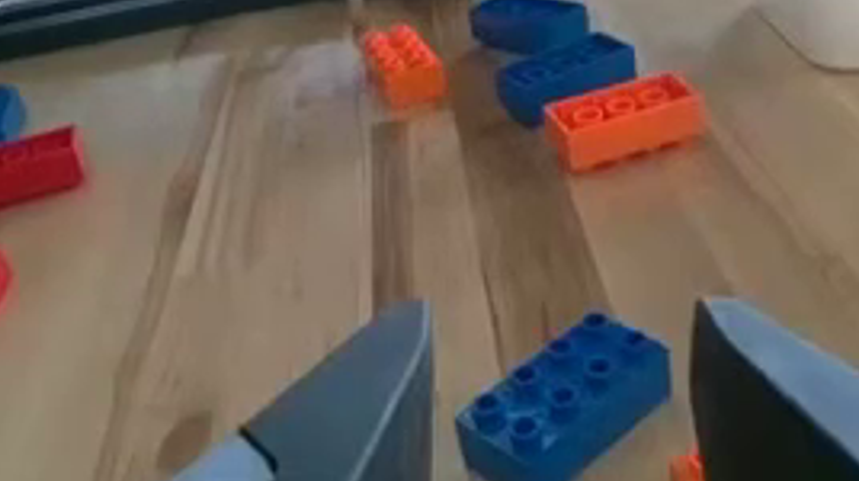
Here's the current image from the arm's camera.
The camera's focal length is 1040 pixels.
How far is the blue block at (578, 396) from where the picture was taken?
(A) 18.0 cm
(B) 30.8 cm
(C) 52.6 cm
B
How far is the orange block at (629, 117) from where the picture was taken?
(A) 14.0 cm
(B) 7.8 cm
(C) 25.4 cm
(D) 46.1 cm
D
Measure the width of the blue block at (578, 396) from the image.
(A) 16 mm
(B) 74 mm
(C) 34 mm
C
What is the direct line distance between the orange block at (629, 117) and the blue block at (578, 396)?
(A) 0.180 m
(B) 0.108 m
A
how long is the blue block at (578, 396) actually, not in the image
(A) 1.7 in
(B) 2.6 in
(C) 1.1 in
B
